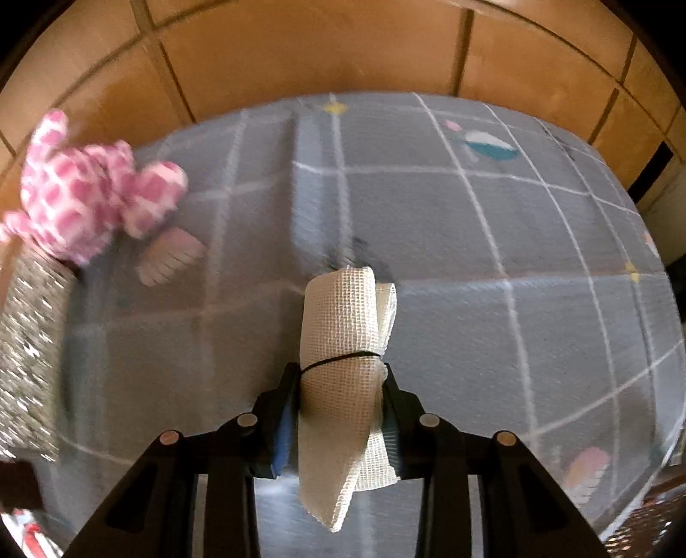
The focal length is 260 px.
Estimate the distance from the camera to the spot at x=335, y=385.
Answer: 3.8 in
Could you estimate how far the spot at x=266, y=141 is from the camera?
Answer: 8.3 in
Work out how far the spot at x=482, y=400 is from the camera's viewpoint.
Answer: 4.8 in
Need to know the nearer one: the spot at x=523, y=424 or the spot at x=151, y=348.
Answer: the spot at x=523, y=424
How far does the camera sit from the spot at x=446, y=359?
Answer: 5.2 in
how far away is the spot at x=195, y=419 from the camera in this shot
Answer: 4.9 in
